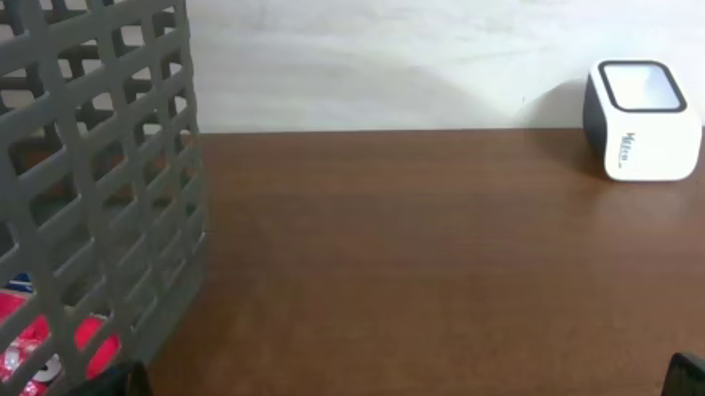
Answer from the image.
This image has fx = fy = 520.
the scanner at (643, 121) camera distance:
46.0 cm.
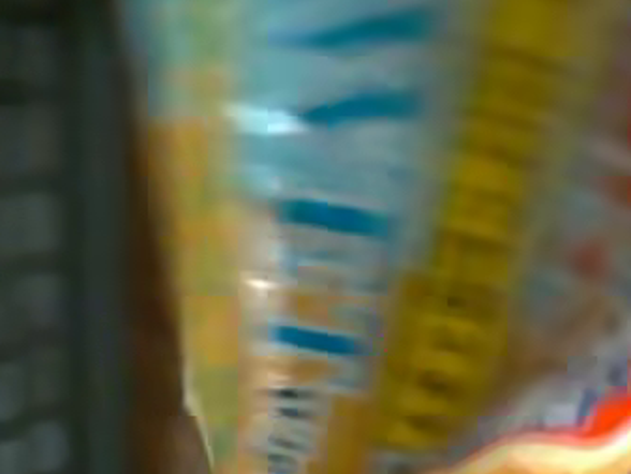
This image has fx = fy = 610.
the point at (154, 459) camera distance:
31.1 cm.
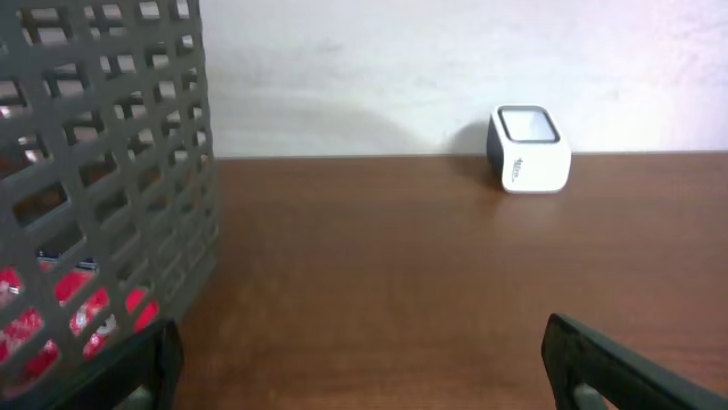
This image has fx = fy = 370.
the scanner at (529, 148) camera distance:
49.0 cm.
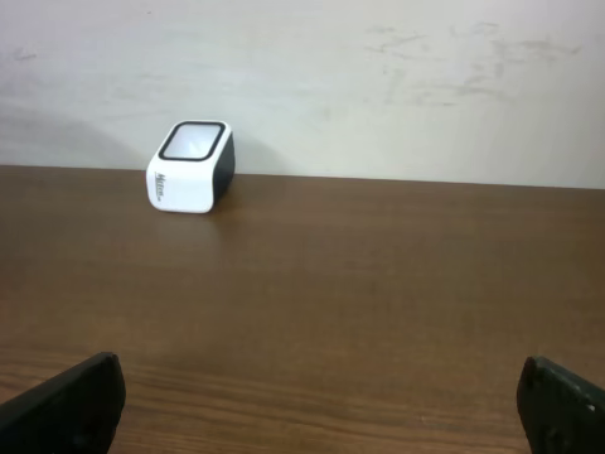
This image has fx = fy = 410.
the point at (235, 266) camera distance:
43.0 cm.
